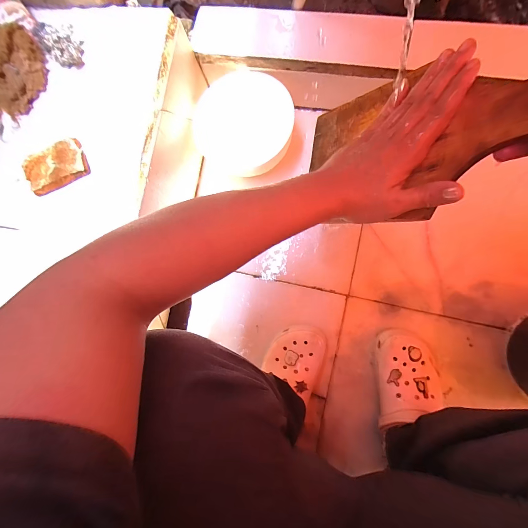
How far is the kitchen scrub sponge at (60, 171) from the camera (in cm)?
44.7
